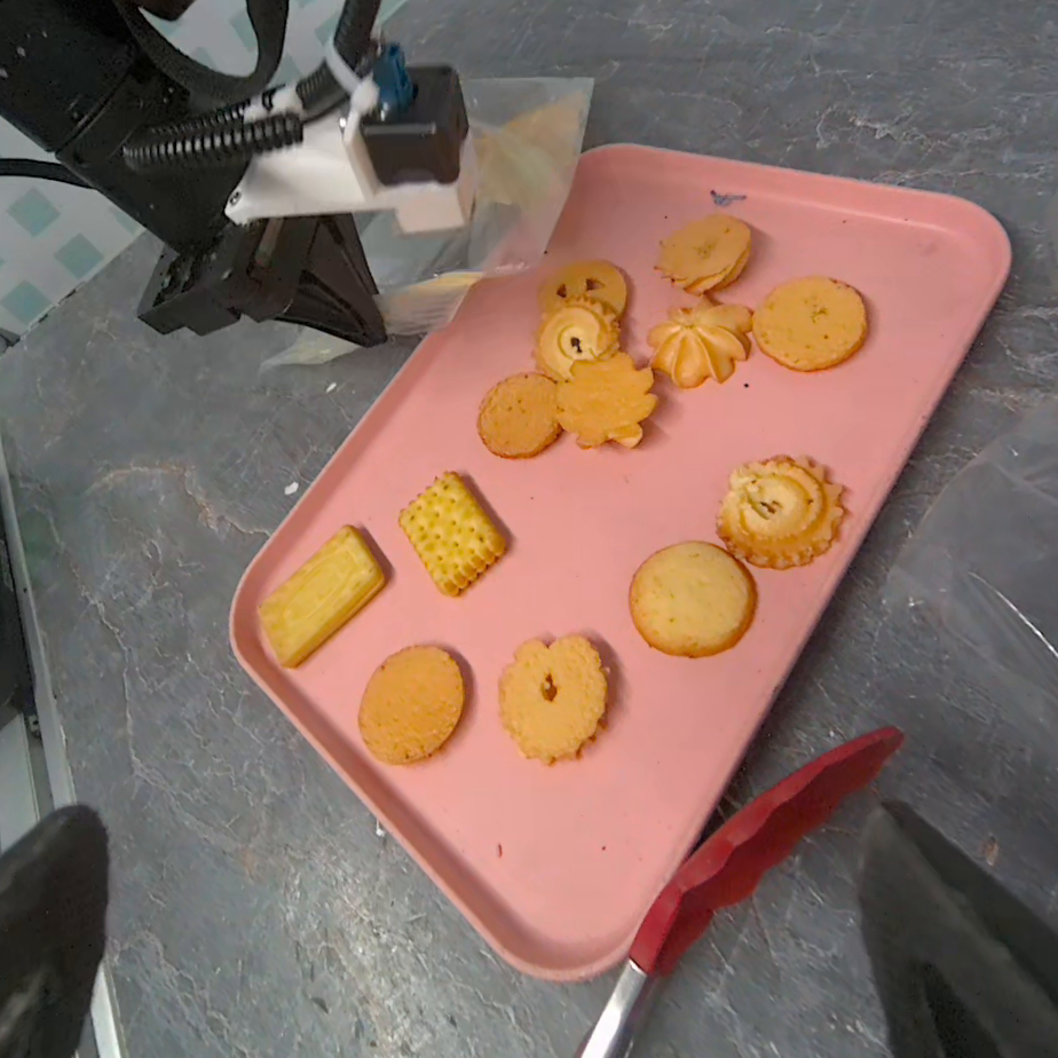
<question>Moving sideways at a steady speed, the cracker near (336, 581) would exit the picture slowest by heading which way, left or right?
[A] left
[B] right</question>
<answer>B</answer>
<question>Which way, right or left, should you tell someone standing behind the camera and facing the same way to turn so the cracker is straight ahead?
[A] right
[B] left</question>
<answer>B</answer>
